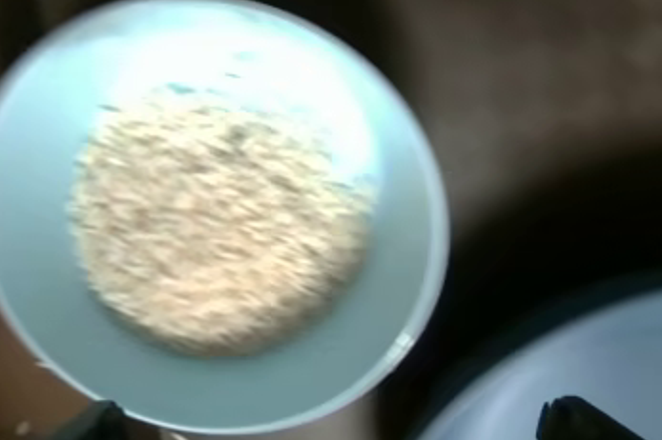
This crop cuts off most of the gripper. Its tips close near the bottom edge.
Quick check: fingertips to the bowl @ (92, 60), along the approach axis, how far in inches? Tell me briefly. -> Approx. 3.4 inches.
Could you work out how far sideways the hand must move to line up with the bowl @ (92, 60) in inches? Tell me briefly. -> 2.4 inches to the left or so.
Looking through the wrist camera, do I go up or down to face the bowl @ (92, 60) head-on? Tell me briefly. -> The gripper should go up.
